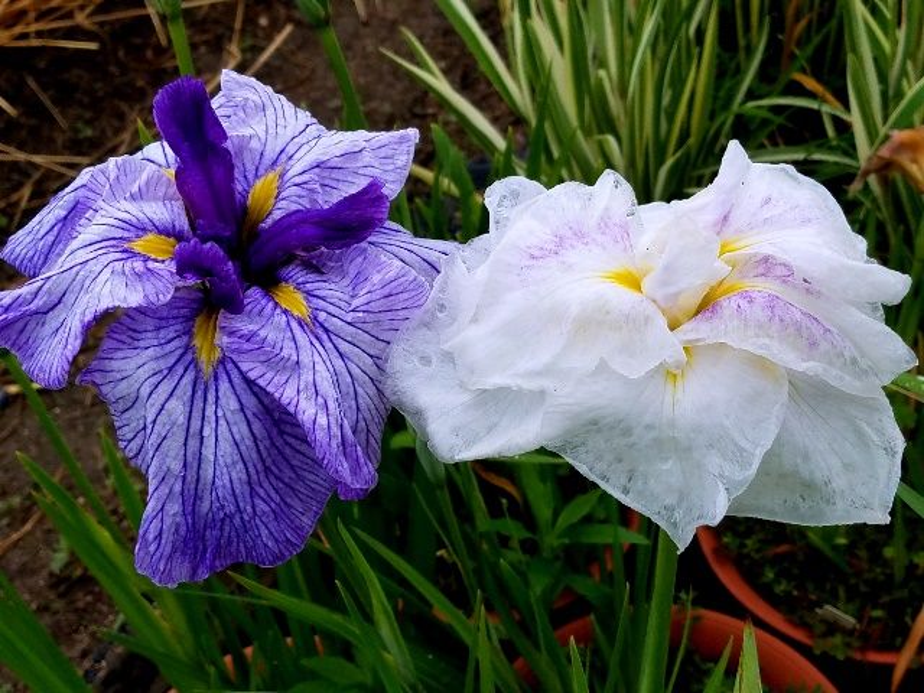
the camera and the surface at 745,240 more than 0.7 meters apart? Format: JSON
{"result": false}
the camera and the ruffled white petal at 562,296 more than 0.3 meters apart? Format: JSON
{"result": true}
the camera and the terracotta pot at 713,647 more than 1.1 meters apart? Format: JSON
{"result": false}
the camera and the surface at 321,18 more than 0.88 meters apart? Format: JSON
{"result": false}
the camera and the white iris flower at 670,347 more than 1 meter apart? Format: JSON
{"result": false}
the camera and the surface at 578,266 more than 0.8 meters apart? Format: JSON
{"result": false}
